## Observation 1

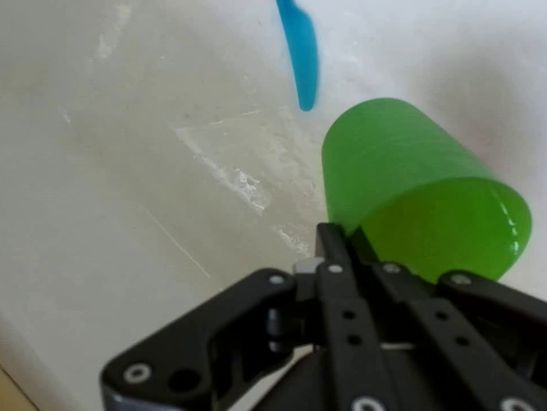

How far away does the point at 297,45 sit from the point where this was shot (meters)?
Roughly 0.331 metres.

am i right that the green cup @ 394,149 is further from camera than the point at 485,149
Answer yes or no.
No.

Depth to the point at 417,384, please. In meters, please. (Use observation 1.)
Approximately 0.086 metres.

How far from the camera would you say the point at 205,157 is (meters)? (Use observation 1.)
0.376 metres or so.

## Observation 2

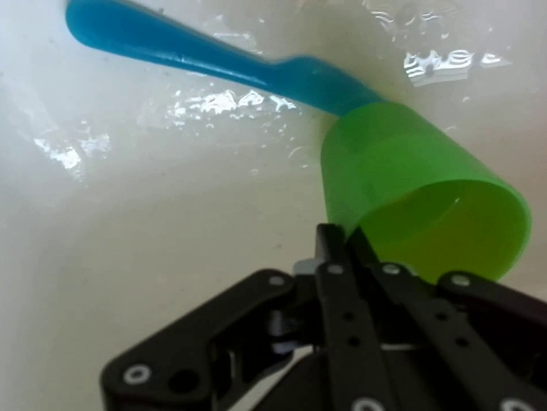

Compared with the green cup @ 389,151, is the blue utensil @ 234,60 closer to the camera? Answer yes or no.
No.

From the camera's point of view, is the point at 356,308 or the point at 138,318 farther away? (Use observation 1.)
The point at 138,318 is deeper.

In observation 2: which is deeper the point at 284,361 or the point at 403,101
Looks like the point at 403,101.

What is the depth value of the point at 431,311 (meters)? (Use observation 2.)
That's 0.100 metres.

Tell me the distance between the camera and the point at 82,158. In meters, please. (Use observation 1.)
Somewhere near 0.405 metres.

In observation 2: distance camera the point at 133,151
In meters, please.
Looks like 0.228 metres.

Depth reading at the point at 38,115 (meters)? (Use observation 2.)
The camera is 0.207 metres from the point at 38,115.

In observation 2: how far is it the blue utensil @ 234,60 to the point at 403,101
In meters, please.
0.092 metres

